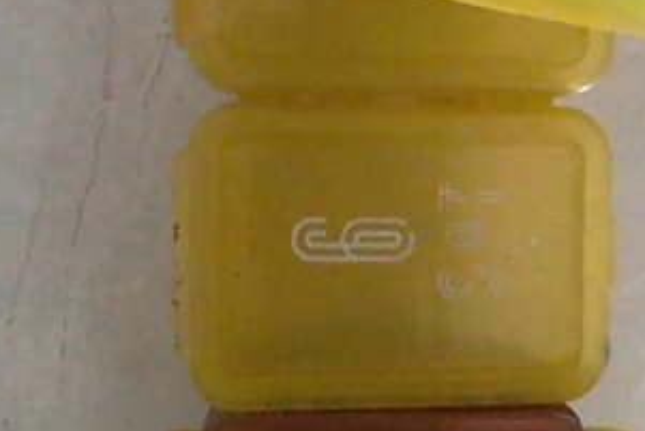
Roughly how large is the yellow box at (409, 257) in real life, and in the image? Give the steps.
Actual span: about 4.1 cm
Opposite edges: (176, 257), (611, 257)
Span in the image = 611 - 176 = 435 px
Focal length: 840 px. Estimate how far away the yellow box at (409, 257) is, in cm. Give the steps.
Depth = focal length * actual span / span in the image = 840 * 4.1 / 435 = 7.9 cm
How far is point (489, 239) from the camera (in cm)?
7.7
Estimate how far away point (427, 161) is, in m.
0.076
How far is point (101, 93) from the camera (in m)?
0.100
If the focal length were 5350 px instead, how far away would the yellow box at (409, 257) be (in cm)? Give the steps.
Depth = focal length * actual span / span in the image = 5350 * 4.1 / 435 = 50.4 cm
